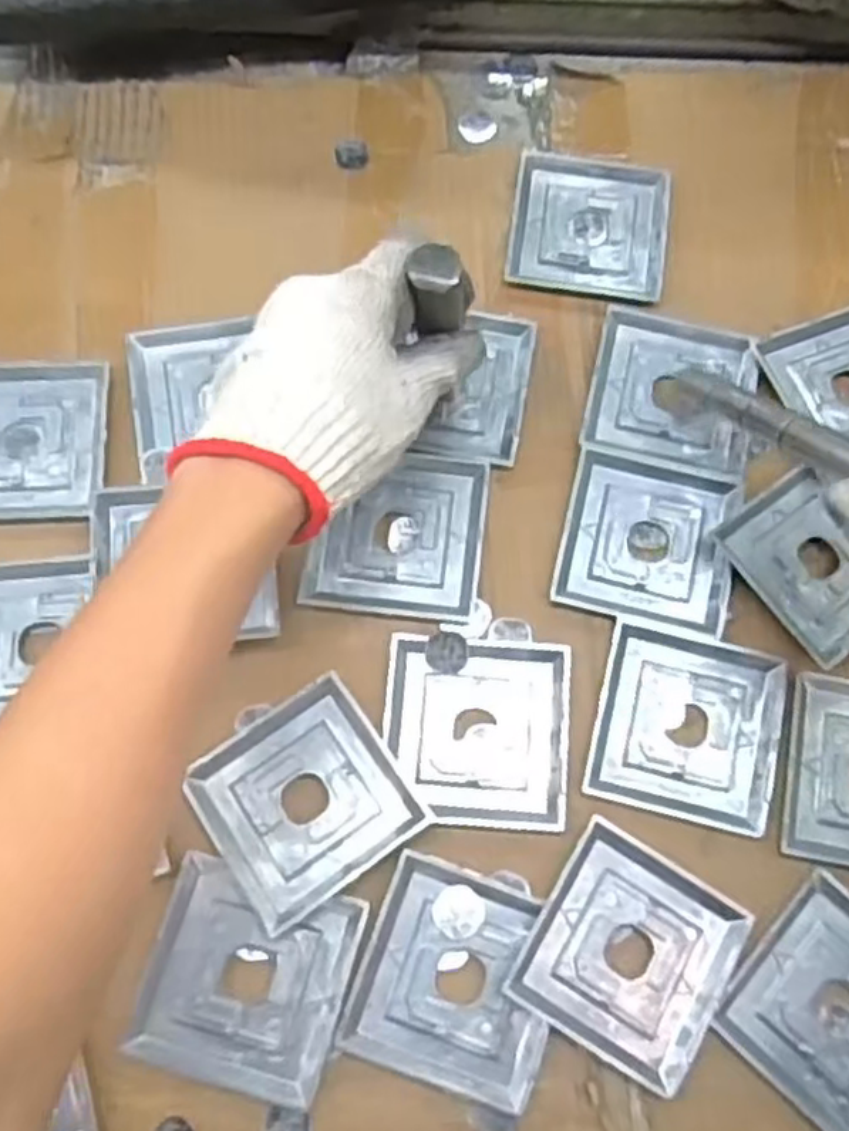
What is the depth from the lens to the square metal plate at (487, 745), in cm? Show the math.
Opposite edges: (476, 641), (476, 827)
Actual span across the line of sight ≈ 9.2 cm
Apparent span = 827 - 641 = 186 px
Focal length ≈ 940 px
Depth = focal length × actual span / apparent span = 940 × 9.2 / 186 = 46.5 cm
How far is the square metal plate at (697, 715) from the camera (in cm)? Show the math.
Opposite edges: (597, 707), (779, 747)
Actual span across the line of sight ≈ 9.3 cm
Apparent span = √((779 - 597)² + (747 - 707)²) = 186 px
Depth = focal length × actual span / apparent span = 940 × 9.3 / 186 = 47.0 cm
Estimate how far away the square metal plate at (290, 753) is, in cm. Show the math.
Opposite edges: (222, 860), (387, 749)
Actual span across the line of sight ≈ 9.5 cm
Apparent span = √((387 - 222)² + (860 - 749)²) = 199 px
Depth = focal length × actual span / apparent span = 940 × 9.5 / 199 = 44.9 cm
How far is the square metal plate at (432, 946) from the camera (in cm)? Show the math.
Opposite edges: (497, 879), (427, 1085)
Actual span across the line of sight ≈ 9.9 cm
Apparent span = √((497 - 427)² + (1085 - 879)²) = 218 px
Depth = focal length × actual span / apparent span = 940 × 9.9 / 218 = 42.7 cm
